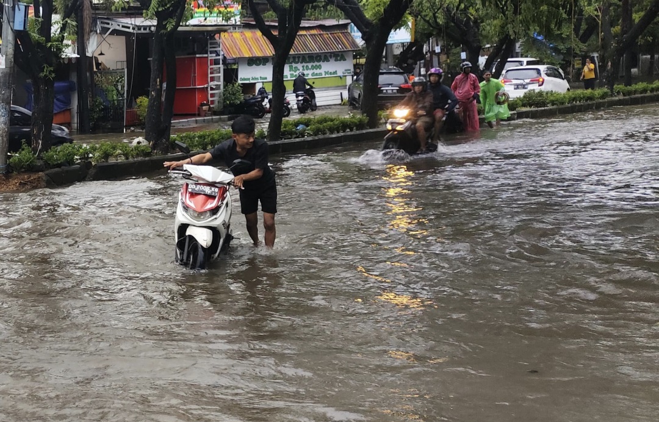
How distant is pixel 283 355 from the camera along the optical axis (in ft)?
16.1

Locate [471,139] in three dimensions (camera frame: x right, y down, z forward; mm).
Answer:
(3168, -1581, 17391)

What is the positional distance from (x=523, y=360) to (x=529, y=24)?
21.5 feet

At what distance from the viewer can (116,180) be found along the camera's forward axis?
1336cm

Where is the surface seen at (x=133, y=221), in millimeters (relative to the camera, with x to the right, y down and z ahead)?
(-2381, 122, 9492)

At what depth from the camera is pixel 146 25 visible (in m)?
22.9

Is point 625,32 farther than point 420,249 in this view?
Yes

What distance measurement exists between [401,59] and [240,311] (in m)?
36.7

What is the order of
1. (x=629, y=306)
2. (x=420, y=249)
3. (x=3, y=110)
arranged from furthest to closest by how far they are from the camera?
(x=3, y=110), (x=420, y=249), (x=629, y=306)

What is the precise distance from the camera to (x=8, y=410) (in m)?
4.11

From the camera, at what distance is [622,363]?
4.64 m

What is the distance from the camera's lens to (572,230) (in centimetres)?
822

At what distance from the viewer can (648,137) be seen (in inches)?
651

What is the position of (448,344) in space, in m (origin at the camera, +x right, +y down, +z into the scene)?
(0.77, 0.86, 5.06)

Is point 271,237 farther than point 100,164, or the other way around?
point 100,164

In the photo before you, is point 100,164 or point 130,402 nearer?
point 130,402

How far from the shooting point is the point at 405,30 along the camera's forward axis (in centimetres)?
3556

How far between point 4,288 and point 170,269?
1414 mm

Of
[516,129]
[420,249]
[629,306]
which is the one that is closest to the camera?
[629,306]

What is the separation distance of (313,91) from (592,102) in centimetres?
1073

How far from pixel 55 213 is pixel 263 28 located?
897 centimetres

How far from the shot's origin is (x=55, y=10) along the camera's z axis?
1989cm

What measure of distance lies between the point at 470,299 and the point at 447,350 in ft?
3.84
